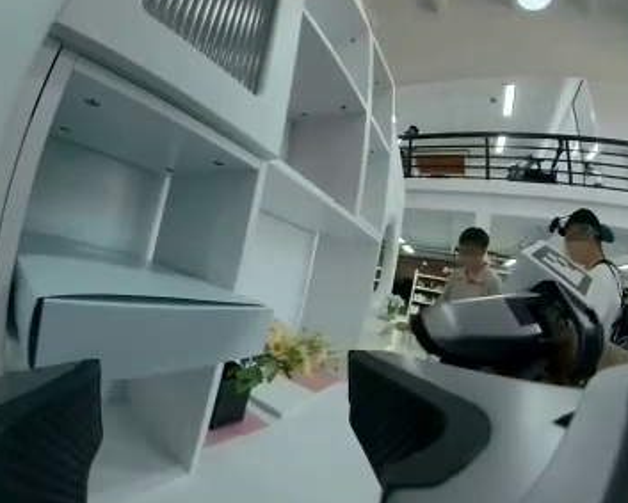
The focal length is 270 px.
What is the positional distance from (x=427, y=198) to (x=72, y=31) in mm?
4599

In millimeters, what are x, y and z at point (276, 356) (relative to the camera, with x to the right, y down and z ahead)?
(-58, 184, 457)

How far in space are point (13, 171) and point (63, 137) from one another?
256 millimetres

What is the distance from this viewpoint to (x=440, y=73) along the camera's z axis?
15.539 ft

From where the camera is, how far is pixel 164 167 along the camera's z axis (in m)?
0.398

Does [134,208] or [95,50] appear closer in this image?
[95,50]

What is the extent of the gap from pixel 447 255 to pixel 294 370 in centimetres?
613.3

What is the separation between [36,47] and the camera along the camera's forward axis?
0.095 meters

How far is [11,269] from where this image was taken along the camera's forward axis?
115 mm

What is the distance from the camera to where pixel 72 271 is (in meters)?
0.162

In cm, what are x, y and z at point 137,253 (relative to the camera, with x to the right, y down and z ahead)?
(-32.9, 0.7, 43.3)

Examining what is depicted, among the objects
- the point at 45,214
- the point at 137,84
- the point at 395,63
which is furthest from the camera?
the point at 395,63

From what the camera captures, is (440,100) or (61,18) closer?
(61,18)

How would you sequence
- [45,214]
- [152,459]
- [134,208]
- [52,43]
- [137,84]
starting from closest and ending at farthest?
[52,43] → [137,84] → [45,214] → [152,459] → [134,208]

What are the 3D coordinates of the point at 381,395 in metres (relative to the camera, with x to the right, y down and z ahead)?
(0.021, 0.041, 0.077)

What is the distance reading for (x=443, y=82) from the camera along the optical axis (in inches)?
196.28

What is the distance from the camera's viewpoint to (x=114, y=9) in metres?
0.131

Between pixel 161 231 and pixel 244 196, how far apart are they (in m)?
0.199

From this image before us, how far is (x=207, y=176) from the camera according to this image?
394 millimetres

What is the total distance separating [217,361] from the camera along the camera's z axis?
0.797 ft

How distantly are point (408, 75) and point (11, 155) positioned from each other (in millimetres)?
6330

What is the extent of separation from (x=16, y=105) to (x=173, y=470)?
1.676 ft

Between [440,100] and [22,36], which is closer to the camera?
[22,36]
